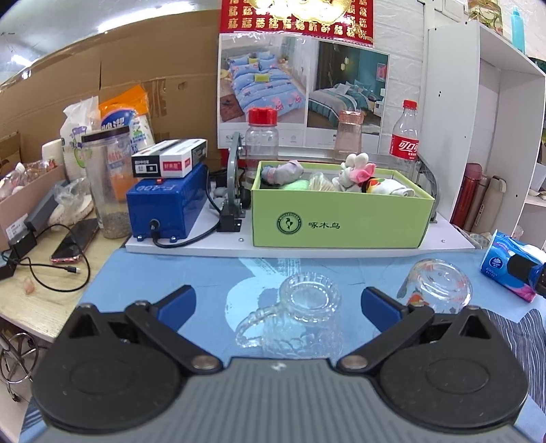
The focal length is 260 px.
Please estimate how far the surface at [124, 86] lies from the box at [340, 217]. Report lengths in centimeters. 58.6 cm
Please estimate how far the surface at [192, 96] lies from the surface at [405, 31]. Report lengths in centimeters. 56.4 cm
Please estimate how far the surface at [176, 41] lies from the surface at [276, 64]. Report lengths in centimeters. 24.6 cm
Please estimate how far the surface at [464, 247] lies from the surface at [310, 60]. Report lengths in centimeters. 51.0 cm
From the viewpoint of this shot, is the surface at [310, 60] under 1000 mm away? Yes
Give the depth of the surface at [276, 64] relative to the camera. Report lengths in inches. 19.0 in
